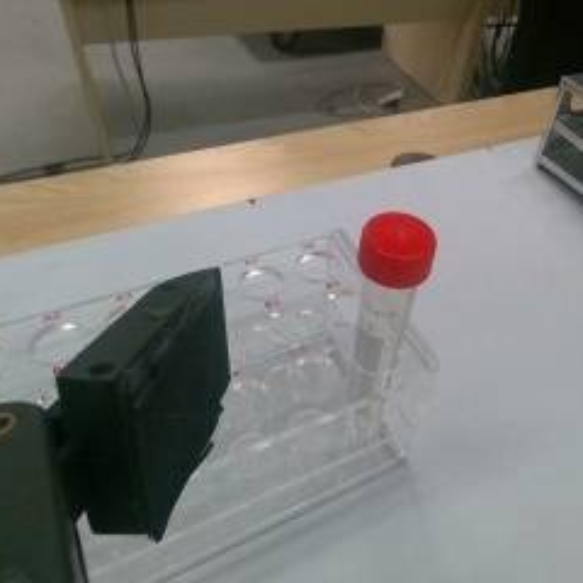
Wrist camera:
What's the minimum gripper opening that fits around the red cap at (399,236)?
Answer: 0.020 m
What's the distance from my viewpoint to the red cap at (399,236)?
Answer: 0.144 m
